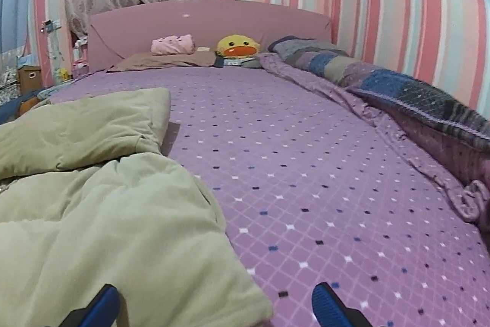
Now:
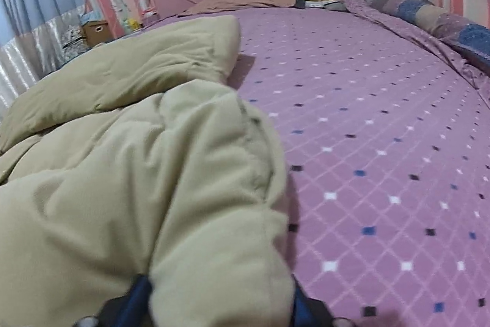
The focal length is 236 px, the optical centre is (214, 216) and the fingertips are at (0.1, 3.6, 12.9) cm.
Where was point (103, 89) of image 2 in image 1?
[62, 150]
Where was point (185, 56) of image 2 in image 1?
[133, 129]
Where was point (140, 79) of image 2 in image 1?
[98, 145]
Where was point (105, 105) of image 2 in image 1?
[65, 164]
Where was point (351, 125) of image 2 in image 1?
[256, 180]
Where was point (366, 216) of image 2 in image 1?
[270, 240]
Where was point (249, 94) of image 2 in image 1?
[177, 160]
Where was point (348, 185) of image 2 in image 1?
[255, 222]
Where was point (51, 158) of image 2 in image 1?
[27, 208]
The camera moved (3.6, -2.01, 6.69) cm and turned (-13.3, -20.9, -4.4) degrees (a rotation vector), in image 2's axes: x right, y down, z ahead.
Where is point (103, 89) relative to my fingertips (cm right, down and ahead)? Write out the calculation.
Same point in image 1: (62, 150)
Lens distortion: too large to triangulate
Depth by eye: about 22.4 cm
Right of the camera: about -13.1 cm
Down from the camera: about -14.8 cm
From the fingertips = (right, down, depth) - fingertips = (-13.1, -14.8, 22.4) - (0.1, 3.6, 12.9) = (-13.2, -18.4, 9.5) cm
Between the fingers? no
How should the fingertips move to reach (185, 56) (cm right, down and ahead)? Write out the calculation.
Same point in image 1: (133, 129)
Lens distortion: too large to triangulate
Depth by eye: about 20.0 cm
Right of the camera: about -3.0 cm
Down from the camera: about -16.3 cm
From the fingertips = (right, down, depth) - fingertips = (-3.0, -16.3, 20.0) - (0.1, 3.6, 12.9) = (-3.1, -19.9, 7.1) cm
Between the fingers? no
